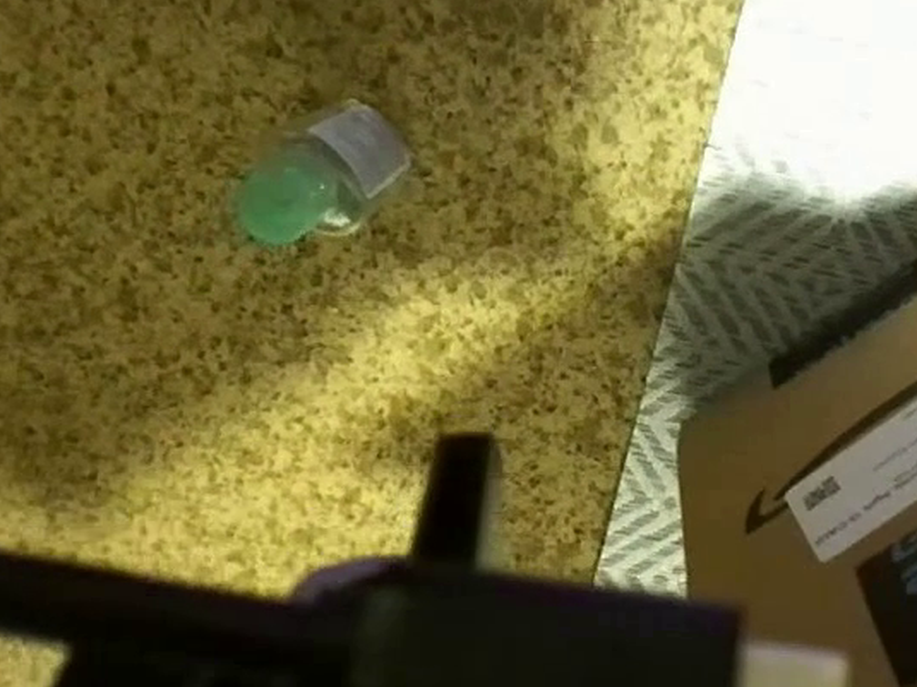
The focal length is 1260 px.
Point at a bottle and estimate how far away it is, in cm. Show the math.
Position in the image: (319, 180)
Endpoints: (280, 141), (362, 223)
Apparent size = √((362 − 280)² + (223 − 141)²) = 116 px
Real size ≈ 3.6 cm
Distance from the camera = focal length × real size / apparent size = 1260 × 3.6 / 116 = 39.1 cm
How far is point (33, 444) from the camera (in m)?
0.512
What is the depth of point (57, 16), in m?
0.458
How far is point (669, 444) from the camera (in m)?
0.497
